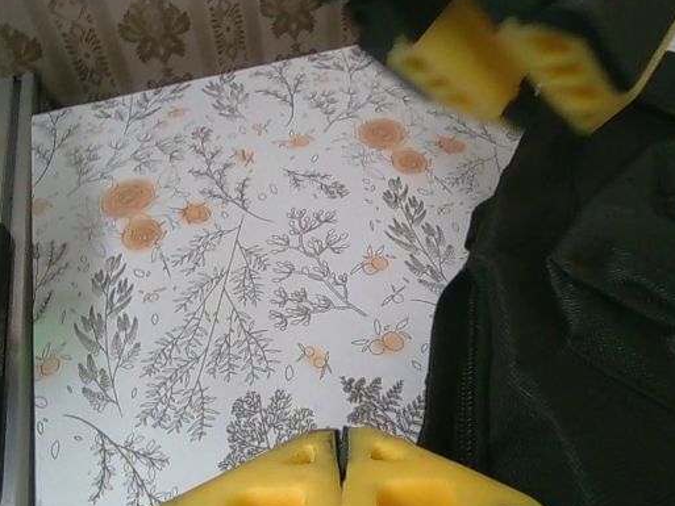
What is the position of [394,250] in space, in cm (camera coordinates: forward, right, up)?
(33.7, 3.7, 0.2)

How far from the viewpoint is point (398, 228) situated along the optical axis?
350 mm

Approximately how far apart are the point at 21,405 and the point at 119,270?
0.097 meters

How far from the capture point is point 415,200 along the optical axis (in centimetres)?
36.7

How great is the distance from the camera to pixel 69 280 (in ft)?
1.068

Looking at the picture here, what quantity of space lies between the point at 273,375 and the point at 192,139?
228 mm

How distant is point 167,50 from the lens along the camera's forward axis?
1.721 ft

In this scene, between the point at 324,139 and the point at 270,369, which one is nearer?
the point at 270,369

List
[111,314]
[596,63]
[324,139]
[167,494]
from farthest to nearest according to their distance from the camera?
[324,139]
[111,314]
[167,494]
[596,63]

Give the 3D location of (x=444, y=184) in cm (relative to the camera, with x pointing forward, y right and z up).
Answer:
(37.7, 7.8, 5.0)

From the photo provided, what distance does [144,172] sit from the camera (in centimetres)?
39.3

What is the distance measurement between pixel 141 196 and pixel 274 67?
0.643ft

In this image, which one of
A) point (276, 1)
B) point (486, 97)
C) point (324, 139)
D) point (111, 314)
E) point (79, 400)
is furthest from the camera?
point (276, 1)

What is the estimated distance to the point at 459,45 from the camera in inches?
6.24

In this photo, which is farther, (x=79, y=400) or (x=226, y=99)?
(x=226, y=99)

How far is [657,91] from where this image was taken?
27.8 cm

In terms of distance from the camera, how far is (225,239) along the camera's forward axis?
346mm

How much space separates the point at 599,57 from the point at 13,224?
0.377 metres

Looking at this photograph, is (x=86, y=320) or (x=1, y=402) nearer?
(x=1, y=402)

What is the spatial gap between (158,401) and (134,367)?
27 millimetres

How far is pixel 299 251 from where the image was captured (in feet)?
1.109

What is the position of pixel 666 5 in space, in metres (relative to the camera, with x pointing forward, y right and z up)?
(0.130, 0.083, 0.063)

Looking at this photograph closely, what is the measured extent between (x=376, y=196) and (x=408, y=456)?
30.2 cm
